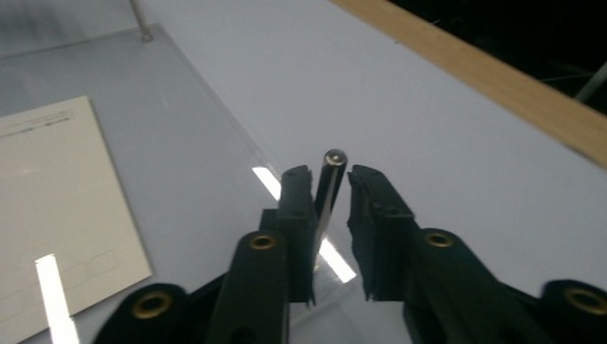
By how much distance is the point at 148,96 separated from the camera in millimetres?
197

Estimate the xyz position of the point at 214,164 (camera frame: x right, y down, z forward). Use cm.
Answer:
(-4.7, -0.4, 16.6)

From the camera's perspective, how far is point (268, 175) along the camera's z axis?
0.538ft

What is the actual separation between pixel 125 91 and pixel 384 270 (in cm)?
19.8

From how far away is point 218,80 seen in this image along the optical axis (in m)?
0.214

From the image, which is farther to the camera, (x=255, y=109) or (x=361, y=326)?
(x=255, y=109)

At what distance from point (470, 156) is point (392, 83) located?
78mm

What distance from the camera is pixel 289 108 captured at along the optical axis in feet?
0.660

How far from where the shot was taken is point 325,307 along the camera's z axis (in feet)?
0.406

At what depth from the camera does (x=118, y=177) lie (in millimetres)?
156

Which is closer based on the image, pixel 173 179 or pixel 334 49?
pixel 173 179

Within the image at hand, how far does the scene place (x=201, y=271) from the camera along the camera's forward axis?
129 mm

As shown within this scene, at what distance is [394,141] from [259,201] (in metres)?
0.090

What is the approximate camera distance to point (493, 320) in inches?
1.92

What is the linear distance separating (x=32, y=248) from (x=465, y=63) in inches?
13.38

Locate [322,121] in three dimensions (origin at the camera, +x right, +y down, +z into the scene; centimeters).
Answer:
(1.2, -3.2, 19.5)

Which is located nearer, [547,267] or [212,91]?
[547,267]

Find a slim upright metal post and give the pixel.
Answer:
(329, 178)
